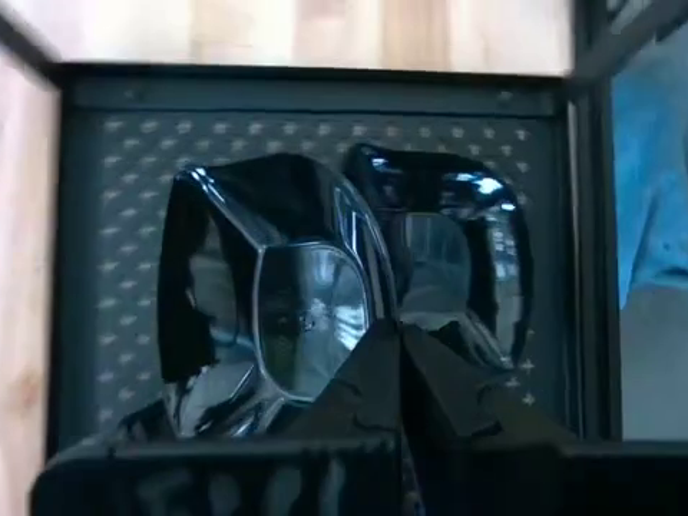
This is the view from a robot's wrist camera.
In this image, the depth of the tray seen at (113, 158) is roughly 21 centimeters.
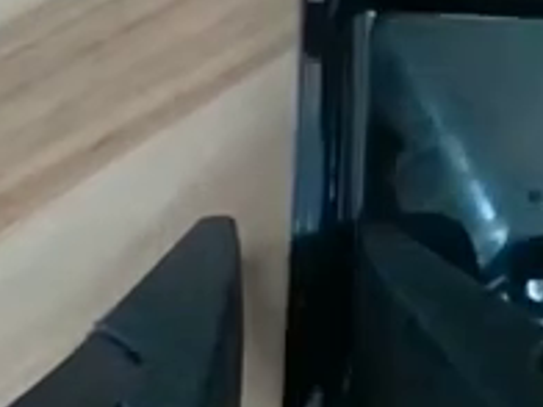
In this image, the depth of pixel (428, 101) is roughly 11 centimeters.
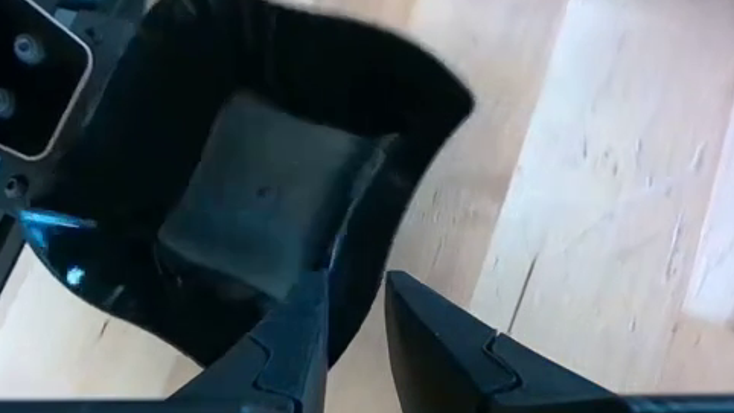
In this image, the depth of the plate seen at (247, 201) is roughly 15 centimeters.
